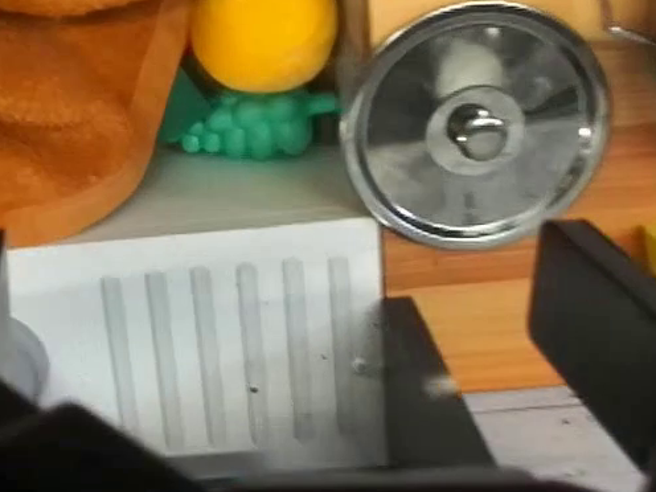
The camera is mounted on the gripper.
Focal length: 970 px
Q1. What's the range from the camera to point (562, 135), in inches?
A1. 14.7 inches

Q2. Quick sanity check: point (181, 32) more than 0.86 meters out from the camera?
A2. Nope

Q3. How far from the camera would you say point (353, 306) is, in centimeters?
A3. 39.1 centimeters

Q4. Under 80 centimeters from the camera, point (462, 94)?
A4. Yep

